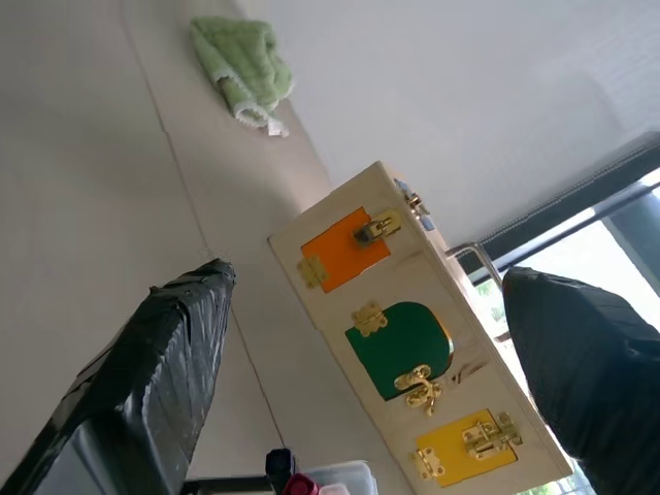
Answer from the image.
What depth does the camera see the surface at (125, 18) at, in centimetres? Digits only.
41.0
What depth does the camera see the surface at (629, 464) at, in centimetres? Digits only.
6.2
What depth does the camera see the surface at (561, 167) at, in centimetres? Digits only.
87.9
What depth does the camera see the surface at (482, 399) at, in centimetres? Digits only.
32.3
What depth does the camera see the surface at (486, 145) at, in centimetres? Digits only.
85.4
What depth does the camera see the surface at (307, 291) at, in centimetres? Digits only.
36.3
